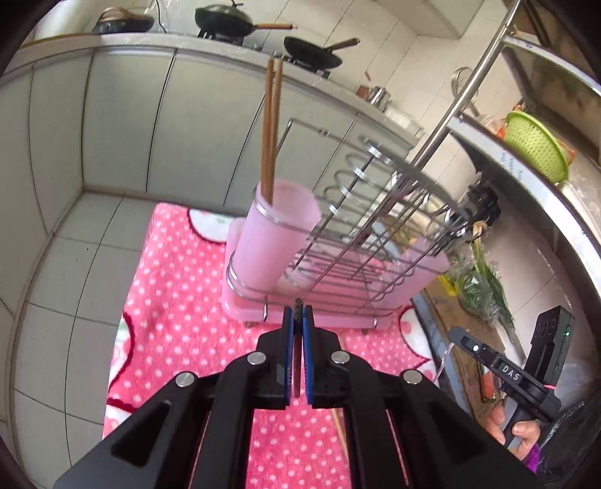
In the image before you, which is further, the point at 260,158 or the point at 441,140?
the point at 260,158

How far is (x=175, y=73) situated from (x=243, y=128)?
14.76 inches

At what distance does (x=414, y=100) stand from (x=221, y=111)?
1063 millimetres

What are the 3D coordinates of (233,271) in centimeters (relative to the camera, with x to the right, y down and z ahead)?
(-7.2, 1.7, 24.5)

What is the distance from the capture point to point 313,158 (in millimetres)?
996

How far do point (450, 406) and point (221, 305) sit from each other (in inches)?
9.80

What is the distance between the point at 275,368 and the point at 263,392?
0.012 m

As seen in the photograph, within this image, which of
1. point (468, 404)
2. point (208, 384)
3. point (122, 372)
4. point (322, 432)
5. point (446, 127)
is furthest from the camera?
point (446, 127)

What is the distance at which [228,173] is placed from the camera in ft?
3.157

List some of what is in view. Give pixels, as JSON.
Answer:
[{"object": "thin dark utensil", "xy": [298, 304]}]

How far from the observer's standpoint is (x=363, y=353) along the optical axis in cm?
32.6

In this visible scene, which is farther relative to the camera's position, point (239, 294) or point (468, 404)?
point (468, 404)

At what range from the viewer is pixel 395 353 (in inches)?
13.80

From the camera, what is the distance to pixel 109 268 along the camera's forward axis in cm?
65.5

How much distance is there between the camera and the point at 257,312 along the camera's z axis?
0.262m

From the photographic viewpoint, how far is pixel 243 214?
1.164 metres

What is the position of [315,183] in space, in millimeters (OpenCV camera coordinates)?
(84, -351, 1105)

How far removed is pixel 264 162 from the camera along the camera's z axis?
6.97 inches
